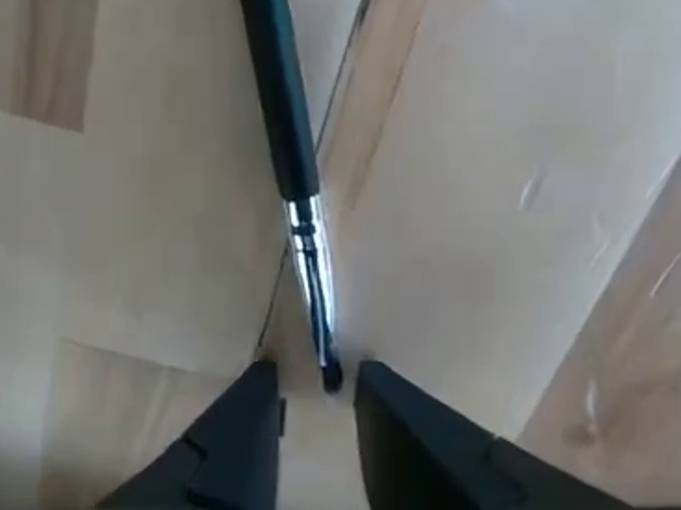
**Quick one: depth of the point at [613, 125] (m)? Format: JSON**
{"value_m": 0.088}

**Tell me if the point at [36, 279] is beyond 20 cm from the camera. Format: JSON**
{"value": false}

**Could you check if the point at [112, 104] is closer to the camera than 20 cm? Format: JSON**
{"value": true}

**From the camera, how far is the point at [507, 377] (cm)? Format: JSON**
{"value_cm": 10.5}

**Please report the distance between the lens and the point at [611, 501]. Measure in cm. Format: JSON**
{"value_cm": 6.5}

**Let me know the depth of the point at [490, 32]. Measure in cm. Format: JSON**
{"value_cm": 8.2}

